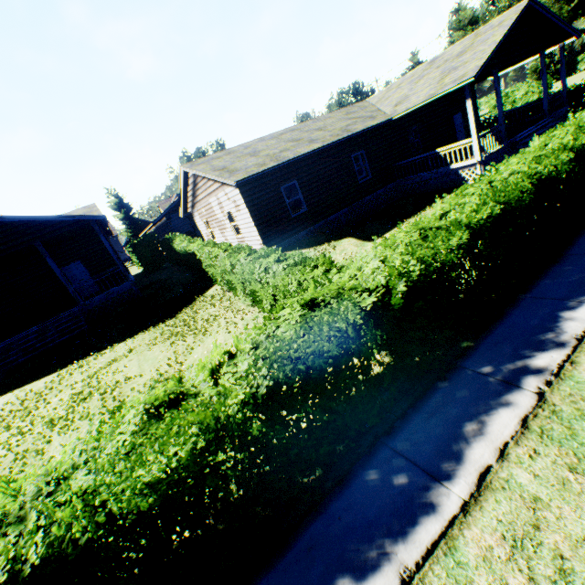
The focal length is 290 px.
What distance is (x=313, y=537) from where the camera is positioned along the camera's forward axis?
3.31 m

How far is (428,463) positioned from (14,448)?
9090 millimetres

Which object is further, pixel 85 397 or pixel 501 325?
pixel 85 397

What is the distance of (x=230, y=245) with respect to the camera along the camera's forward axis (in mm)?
13164

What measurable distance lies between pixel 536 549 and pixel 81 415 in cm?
854

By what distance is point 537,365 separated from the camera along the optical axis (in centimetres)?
412

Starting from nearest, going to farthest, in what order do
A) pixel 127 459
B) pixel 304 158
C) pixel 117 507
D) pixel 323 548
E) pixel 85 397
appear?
pixel 117 507 → pixel 127 459 → pixel 323 548 → pixel 85 397 → pixel 304 158

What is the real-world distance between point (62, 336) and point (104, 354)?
5496mm

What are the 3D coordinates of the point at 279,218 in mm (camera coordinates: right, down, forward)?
(-663, -3679, 14625)

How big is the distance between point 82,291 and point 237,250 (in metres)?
13.5

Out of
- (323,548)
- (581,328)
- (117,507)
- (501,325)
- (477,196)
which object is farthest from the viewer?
(477,196)

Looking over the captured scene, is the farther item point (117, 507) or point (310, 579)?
point (310, 579)

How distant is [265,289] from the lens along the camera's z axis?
855 cm

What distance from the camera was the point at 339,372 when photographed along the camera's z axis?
380 cm

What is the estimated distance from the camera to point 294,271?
7.45 m

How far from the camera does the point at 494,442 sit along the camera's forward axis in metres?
3.44

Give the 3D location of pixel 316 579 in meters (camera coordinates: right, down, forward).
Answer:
(0.24, 2.90, 2.96)

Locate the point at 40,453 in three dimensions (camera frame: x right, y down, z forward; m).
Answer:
(-5.42, 3.48, 6.30)

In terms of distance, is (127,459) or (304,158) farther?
(304,158)

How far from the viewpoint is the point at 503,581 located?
2.45 meters

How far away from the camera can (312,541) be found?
129 inches

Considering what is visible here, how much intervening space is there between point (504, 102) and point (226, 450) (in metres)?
49.5

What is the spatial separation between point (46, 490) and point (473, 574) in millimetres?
4048
